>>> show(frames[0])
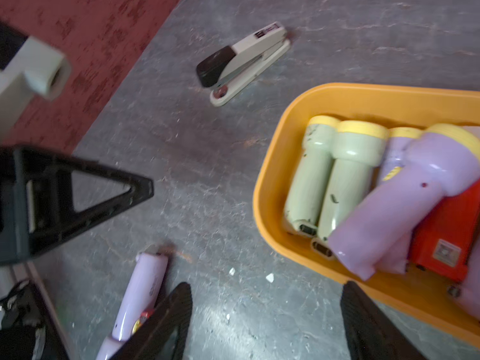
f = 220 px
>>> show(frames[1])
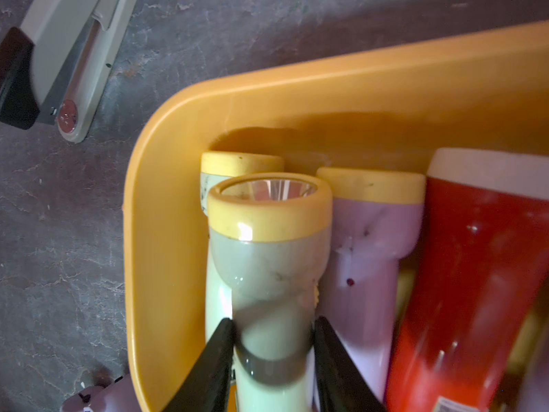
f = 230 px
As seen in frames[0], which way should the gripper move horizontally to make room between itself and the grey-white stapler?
right
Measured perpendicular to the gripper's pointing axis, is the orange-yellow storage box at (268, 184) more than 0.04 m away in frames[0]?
no
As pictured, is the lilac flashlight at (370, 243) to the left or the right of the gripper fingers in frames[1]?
right
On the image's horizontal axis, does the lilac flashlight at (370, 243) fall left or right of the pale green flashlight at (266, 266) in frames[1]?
right
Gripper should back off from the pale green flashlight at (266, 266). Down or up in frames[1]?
down
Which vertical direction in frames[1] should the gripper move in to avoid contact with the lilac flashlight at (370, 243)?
down
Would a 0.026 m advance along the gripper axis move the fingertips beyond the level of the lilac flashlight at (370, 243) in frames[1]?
yes
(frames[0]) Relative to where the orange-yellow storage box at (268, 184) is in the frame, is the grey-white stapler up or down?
up
